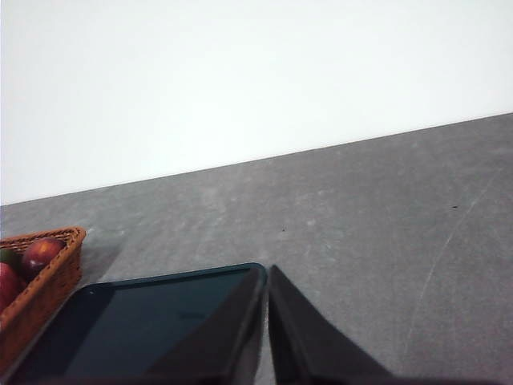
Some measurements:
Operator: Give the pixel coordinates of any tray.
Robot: (136, 321)
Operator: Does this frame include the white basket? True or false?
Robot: false
